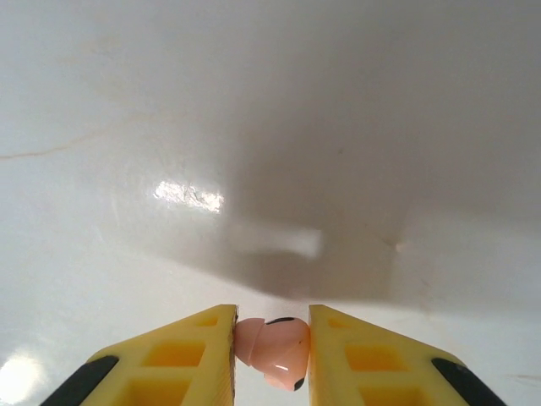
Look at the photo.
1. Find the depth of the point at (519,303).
Approximately 8.9 centimetres
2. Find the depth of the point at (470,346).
Approximately 9.9 centimetres
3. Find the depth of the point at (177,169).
Approximately 8.9 centimetres
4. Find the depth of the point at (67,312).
Approximately 12.7 centimetres
